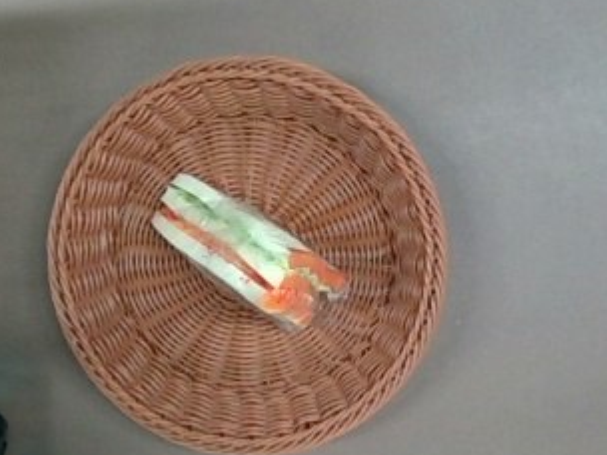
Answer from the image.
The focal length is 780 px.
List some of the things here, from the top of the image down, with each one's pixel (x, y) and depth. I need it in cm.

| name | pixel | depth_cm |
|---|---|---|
| round wicker basket | [296, 142] | 59.5 |
| wrapped sandwich | [222, 236] | 52.6 |

